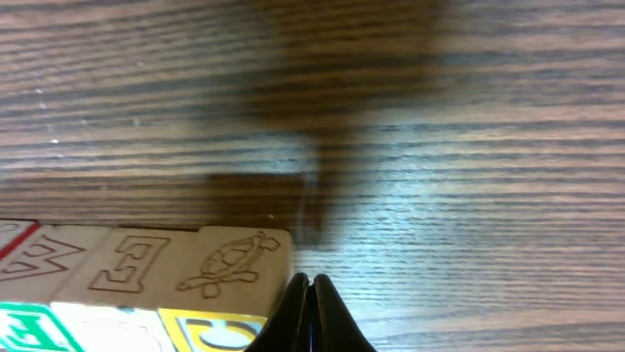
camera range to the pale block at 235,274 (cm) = 9
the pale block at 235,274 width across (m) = 0.03
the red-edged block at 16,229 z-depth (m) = 0.11
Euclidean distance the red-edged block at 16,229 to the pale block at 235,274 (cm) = 8
